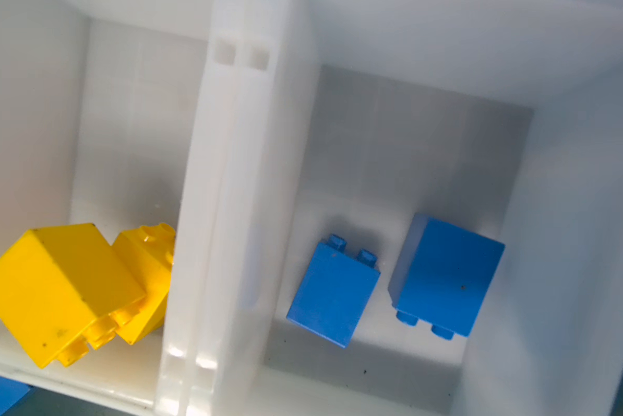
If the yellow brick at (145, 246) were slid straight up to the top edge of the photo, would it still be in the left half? yes
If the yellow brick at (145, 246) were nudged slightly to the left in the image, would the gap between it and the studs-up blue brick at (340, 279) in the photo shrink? no
